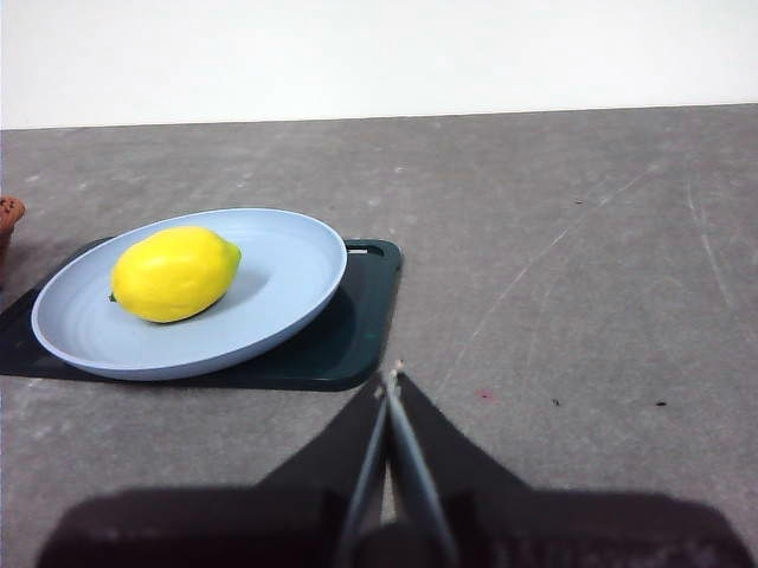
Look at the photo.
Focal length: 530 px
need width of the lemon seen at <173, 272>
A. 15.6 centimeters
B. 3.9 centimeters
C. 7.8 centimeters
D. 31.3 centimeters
C.
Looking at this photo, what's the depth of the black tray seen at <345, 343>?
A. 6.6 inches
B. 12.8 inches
B.
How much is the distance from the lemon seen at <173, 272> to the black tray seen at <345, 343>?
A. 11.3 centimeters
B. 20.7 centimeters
A.
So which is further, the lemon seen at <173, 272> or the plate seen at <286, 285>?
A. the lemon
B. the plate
B.
